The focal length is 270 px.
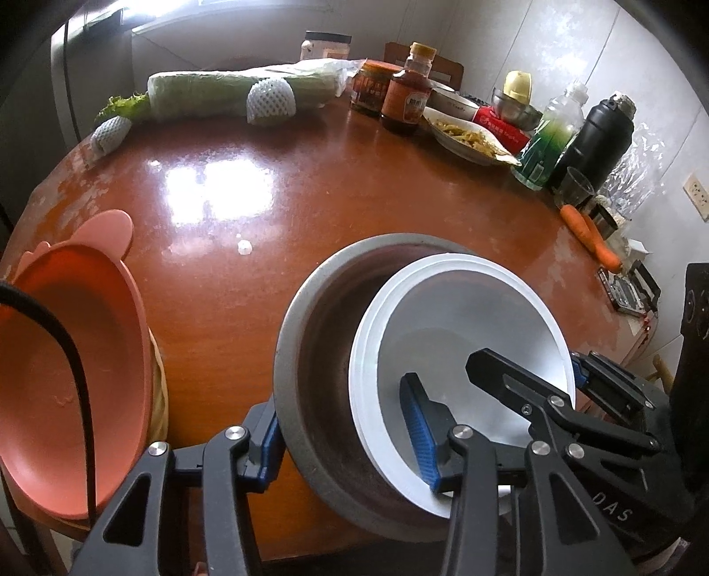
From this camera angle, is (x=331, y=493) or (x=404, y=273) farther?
(x=404, y=273)

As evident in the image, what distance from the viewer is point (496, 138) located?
391 mm

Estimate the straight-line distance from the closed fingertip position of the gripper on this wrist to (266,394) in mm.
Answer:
46

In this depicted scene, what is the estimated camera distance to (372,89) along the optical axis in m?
0.323

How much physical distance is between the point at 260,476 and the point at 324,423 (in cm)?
3.5

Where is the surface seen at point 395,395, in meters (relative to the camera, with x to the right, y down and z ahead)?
(0.020, 0.039, 0.118)

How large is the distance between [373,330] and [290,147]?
26.5 centimetres

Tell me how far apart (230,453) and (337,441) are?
4.1 centimetres

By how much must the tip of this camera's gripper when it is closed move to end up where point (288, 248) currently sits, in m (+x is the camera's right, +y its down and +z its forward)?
(-0.045, -0.078, 0.055)

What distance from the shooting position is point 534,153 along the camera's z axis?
317mm

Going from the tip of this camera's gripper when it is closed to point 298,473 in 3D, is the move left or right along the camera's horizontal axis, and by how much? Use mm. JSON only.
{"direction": "left", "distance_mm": 27}

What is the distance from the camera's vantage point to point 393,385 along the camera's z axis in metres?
0.119

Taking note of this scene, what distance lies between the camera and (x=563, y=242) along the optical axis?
302 millimetres

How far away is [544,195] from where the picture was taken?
373 mm

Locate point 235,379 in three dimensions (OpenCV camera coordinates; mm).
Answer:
(-63, 38, 135)

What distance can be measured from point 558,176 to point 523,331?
46.3 cm

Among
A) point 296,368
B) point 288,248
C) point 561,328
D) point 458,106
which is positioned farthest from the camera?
point 458,106

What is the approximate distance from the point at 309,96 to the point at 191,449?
1.326ft

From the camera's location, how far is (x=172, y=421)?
4.50 inches

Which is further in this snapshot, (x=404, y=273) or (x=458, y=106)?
(x=458, y=106)

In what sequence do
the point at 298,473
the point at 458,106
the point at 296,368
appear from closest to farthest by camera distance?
the point at 296,368 < the point at 298,473 < the point at 458,106

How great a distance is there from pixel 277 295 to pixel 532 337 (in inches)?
5.85

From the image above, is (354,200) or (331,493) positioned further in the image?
(354,200)

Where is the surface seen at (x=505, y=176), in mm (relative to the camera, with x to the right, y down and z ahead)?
(254, -221, 358)

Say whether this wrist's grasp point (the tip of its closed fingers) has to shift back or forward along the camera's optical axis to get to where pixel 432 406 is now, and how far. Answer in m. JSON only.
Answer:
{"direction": "back", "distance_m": 0.040}

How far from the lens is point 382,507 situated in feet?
0.249

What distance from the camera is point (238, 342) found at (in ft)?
0.477
